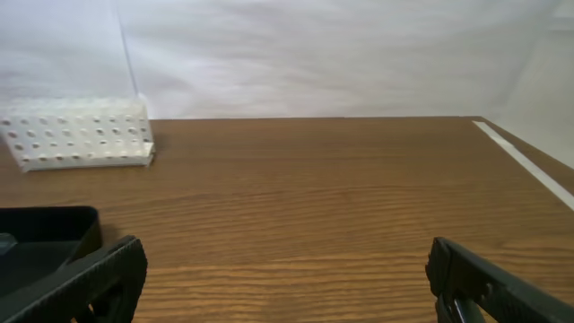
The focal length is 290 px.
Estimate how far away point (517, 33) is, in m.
0.598
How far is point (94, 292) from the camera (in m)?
0.072
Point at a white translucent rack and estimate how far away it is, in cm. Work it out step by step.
Position in the image: (63, 133)
Edges: (75, 99), (78, 167)
Size in the image = √((78 − 75)² + (167 − 99)²) = 68 px
Real size ≈ 10.1 cm
Distance from the camera = focal length × real size / size in the image = 290 × 10.1 / 68 = 43.1 cm
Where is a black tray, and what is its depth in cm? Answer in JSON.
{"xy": [55, 232], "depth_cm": 31.2}
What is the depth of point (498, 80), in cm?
65.1
